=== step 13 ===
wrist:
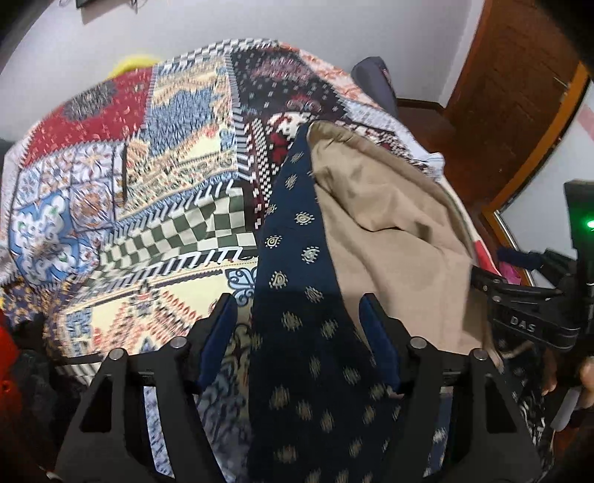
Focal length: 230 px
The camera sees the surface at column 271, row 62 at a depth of 10.9 in.
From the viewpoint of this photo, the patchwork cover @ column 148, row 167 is 8.8 in away.
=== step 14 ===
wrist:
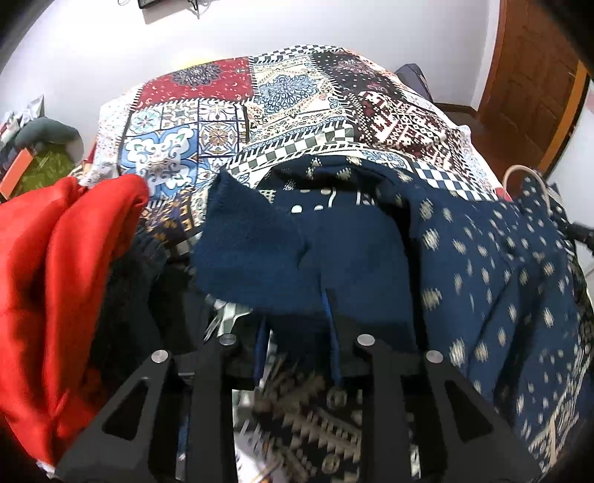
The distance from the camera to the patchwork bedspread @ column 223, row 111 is 13.2 in.
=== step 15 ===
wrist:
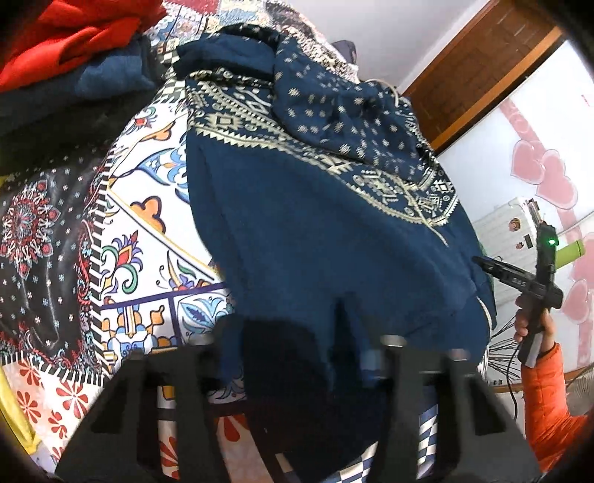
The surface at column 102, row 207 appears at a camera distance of 4.9 in.
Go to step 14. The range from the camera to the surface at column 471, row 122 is 49.2 in.
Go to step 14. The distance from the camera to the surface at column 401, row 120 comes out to 12.3 in.
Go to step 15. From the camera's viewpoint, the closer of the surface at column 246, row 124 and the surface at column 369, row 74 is the surface at column 246, row 124.
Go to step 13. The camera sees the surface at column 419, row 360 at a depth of 2.5 in.
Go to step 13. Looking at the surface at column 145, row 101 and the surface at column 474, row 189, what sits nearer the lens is the surface at column 145, row 101.
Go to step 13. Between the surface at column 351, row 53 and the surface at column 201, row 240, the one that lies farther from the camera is the surface at column 351, row 53.
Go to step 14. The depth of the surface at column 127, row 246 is 5.4 in.
